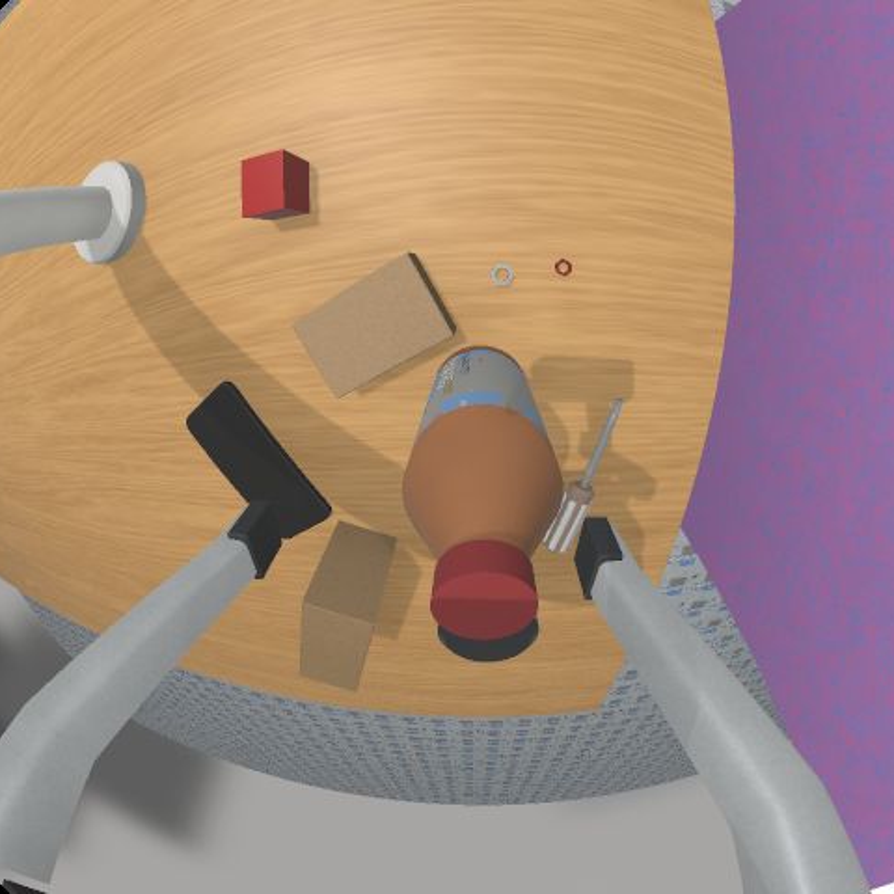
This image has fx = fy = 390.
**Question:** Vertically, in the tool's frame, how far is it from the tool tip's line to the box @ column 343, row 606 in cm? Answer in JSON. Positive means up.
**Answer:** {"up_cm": -14.9}

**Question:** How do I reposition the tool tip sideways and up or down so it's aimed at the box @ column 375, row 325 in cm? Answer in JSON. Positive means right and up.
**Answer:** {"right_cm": -4.5, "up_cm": 2.5}

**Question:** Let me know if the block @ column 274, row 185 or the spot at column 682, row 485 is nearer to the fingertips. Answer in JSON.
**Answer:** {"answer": "block @ column 274, row 185"}

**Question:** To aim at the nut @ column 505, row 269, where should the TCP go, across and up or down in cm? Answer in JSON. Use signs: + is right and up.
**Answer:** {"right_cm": 3.2, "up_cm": 5.6}

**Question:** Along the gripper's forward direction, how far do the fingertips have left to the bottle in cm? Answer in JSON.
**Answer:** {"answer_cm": 3.0}

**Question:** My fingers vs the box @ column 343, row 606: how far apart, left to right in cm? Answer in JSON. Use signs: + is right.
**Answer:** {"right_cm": -7.4}

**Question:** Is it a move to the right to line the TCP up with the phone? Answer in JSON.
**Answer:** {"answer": false}

